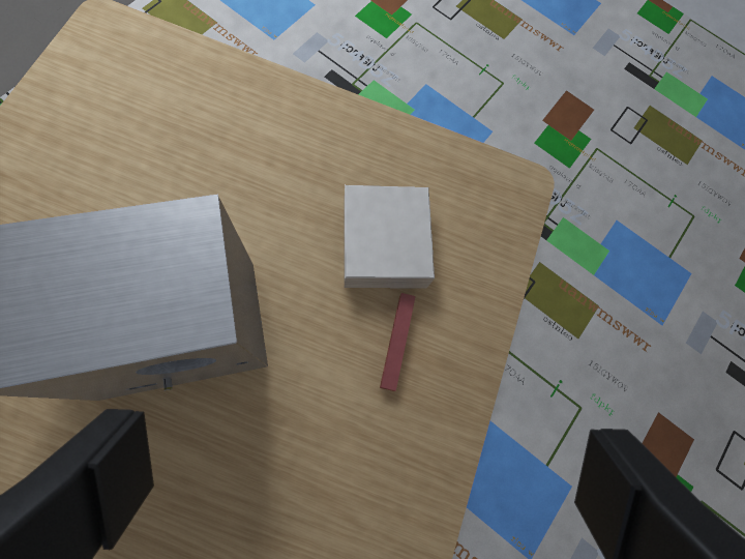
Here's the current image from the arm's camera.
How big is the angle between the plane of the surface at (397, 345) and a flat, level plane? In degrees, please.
0 degrees
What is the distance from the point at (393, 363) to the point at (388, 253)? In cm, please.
7.9 centimeters
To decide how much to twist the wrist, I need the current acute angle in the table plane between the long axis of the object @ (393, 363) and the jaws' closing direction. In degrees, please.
79 degrees
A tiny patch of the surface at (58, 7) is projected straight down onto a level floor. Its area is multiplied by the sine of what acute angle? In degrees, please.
0 degrees
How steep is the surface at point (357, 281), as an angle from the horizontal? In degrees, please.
88 degrees
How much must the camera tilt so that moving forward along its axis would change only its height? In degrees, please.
18 degrees
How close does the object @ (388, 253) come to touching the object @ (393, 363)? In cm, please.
0.6 centimeters
